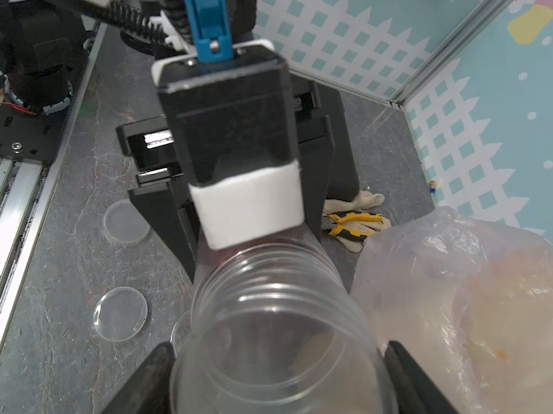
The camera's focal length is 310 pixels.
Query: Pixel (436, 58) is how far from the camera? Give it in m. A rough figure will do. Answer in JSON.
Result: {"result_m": 0.76}
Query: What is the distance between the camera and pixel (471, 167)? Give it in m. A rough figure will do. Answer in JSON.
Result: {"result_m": 0.68}
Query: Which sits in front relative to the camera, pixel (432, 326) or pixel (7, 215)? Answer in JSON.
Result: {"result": "pixel (432, 326)"}
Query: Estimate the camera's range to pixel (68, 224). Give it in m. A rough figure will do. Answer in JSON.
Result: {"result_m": 0.37}
